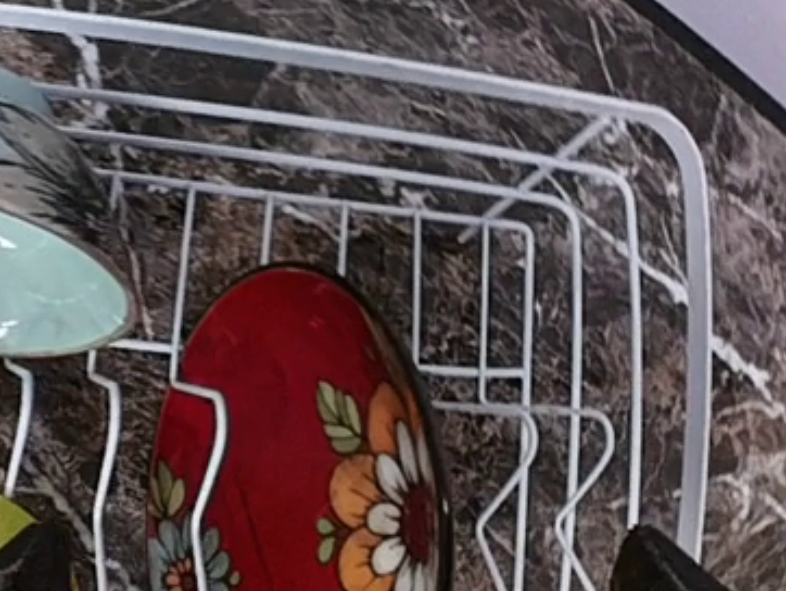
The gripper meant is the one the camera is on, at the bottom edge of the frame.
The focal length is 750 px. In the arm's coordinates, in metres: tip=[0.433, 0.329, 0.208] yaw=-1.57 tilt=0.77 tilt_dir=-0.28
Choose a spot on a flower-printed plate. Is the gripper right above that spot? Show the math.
Flower-printed plate: pixel (328, 518)
Spot straight below the gripper: (234, 482)
Error right in the image: about 0.022 m
Error up in the image: about -0.007 m
Image right, in the arm's axes = (cos(yaw), sin(yaw)) = (cos(-1.57), sin(-1.57)) = (0.001, -1.000)
Image up, in the arm's axes = (-sin(yaw), cos(yaw)) = (1.000, 0.001)
Move = error right * image right + error up * image up = 0.022 * (0.001, -1.000) + (-0.007) * (1.000, 0.001) = (-0.007, -0.022) m
New position = tip + move = (0.433, 0.329) + (-0.007, -0.022) = (0.426, 0.307) m
Distance to move = sqrt((-0.007)^2 + (-0.022)^2) = 0.023 m
Lined up (within 0.02 m)? 0.023 >= 0.02, so no
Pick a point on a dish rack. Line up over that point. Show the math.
Dish rack: pixel (487, 220)
Spot straight below the gripper: (234, 482)
Error right in the image: about 0.106 m
Error up in the image: about 0.098 m
Image right, in the arm's axes = (cos(yaw), sin(yaw)) = (cos(-1.57), sin(-1.57)) = (0.001, -1.000)
Image up, in the arm's axes = (-sin(yaw), cos(yaw)) = (1.000, 0.001)
Move = error right * image right + error up * image up = 0.106 * (0.001, -1.000) + 0.098 * (1.000, 0.001) = (0.098, -0.106) m
New position = tip + move = (0.433, 0.329) + (0.098, -0.106) = (0.531, 0.223) m
Distance to move = sqrt(0.098^2 + (-0.106)^2) = 0.144 m
Lined up before moving (within 0.02 m)? 0.144 >= 0.02, so no
